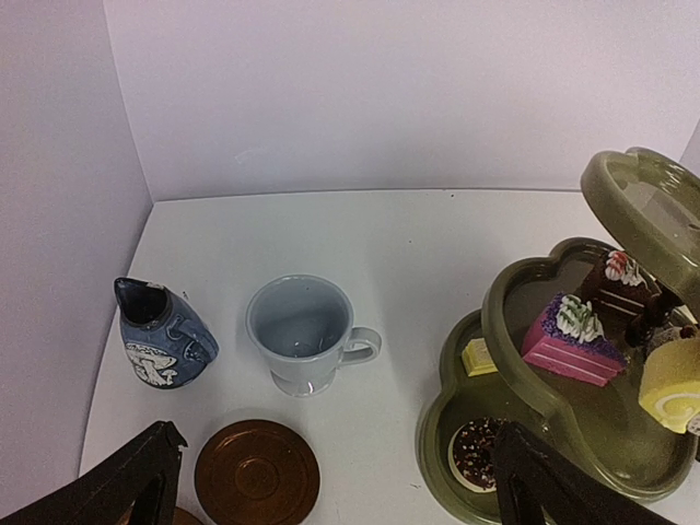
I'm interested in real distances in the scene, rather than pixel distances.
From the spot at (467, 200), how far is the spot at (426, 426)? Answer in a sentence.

distance from the spot at (467, 200) to the spot at (426, 426) is roughly 0.387 metres

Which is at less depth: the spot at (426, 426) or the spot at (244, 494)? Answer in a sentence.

Of the spot at (426, 426) and the spot at (244, 494), the camera is closer to the spot at (244, 494).

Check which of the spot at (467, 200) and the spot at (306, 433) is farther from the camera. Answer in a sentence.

Of the spot at (467, 200) and the spot at (306, 433), the one with the larger depth is the spot at (467, 200).

